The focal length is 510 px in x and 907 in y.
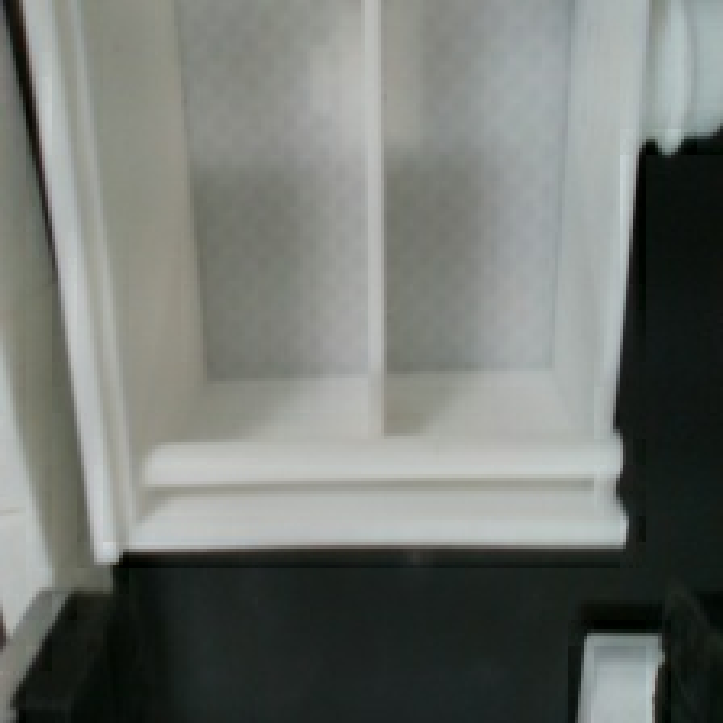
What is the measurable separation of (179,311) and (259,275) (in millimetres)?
28

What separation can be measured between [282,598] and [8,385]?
0.343ft

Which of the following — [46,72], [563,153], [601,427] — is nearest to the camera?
[46,72]

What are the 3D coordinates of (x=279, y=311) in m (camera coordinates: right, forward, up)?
(-0.031, 0.180, 0.009)

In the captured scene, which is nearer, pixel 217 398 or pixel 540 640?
pixel 217 398

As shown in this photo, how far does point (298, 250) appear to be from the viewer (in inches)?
6.91

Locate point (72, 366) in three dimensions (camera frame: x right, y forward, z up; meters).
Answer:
(-0.072, 0.126, -0.001)

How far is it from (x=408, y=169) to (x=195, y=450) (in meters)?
0.083

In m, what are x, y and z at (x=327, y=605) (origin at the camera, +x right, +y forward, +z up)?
(-0.016, 0.207, -0.057)

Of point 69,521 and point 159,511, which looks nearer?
point 159,511

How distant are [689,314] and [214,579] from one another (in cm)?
18.5

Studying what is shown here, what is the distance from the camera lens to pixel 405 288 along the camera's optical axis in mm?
177

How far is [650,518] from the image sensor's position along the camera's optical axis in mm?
193

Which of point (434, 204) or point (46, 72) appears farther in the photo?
point (434, 204)

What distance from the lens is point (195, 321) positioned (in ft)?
0.576

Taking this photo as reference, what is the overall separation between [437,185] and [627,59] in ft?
0.201

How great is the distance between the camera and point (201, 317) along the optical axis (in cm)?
18.1

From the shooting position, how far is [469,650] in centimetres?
20.9

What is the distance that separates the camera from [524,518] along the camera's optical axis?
0.426ft

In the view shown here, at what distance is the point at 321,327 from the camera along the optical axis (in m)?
0.181

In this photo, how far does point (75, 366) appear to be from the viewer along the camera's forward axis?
126 mm

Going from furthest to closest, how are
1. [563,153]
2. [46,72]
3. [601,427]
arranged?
[563,153], [601,427], [46,72]

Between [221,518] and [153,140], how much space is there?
65 millimetres
